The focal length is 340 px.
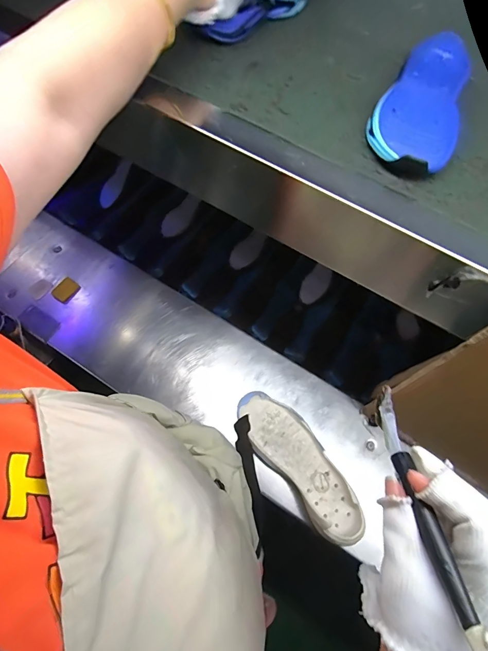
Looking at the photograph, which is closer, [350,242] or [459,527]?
[459,527]

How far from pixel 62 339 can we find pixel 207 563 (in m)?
0.581

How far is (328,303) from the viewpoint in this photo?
799mm

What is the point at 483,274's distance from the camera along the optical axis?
0.285 metres

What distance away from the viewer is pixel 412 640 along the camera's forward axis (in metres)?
0.194

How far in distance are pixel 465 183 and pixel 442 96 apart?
0.108 meters

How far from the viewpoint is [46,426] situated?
0.201 metres

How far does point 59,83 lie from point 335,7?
43.1 cm

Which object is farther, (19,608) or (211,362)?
(211,362)

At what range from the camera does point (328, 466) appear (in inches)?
23.45

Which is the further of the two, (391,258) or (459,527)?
(391,258)

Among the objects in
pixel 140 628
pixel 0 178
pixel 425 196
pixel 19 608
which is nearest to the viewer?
pixel 19 608

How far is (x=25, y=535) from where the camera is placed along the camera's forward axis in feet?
0.546

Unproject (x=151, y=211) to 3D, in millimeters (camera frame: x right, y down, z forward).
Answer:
(-237, -292, 865)

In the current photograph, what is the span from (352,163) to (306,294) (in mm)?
486

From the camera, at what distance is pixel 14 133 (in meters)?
0.221

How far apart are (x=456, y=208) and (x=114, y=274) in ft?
2.154

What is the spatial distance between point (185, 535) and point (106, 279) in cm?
62.8

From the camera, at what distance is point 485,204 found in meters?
0.321

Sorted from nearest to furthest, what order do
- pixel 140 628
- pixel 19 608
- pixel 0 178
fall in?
pixel 19 608, pixel 140 628, pixel 0 178

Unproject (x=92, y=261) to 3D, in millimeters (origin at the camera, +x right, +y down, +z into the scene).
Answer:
(-345, -145, 768)

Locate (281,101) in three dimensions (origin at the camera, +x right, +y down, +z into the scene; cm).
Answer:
(4.1, -24.6, 37.0)

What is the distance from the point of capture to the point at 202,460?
0.454 metres
